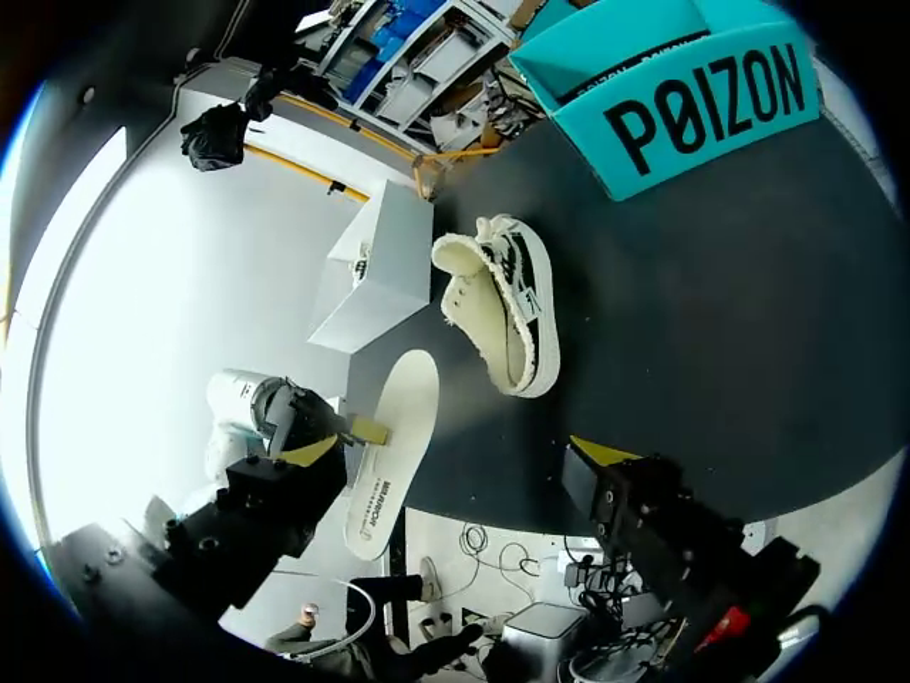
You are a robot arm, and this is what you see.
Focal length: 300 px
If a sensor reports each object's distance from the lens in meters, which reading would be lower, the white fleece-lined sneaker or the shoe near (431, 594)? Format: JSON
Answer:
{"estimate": "the white fleece-lined sneaker"}
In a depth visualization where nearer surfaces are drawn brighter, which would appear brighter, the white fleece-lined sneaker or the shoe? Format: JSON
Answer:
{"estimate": "the white fleece-lined sneaker"}
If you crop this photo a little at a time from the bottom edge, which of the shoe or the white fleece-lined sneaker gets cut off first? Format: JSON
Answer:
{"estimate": "the shoe"}
